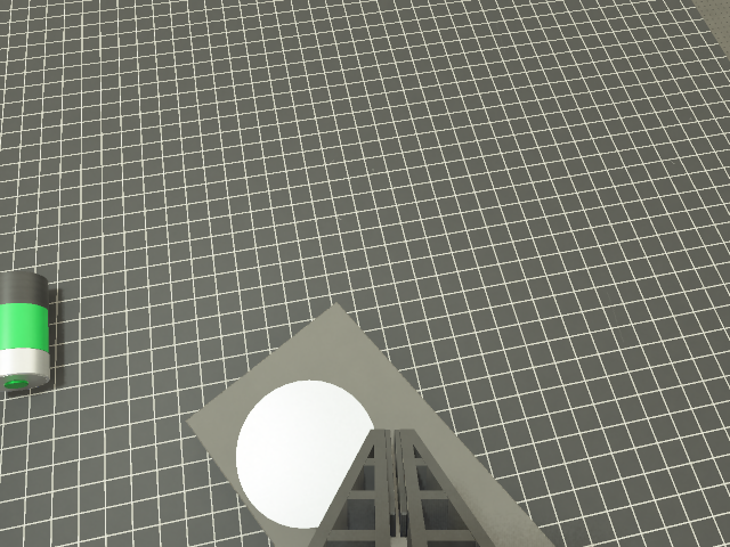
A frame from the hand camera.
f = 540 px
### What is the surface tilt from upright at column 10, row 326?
approximately 71°

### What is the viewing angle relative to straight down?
approximately 24°

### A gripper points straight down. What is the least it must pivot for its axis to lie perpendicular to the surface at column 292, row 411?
approximately 0°

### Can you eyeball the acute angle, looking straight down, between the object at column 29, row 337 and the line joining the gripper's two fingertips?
approximately 76°

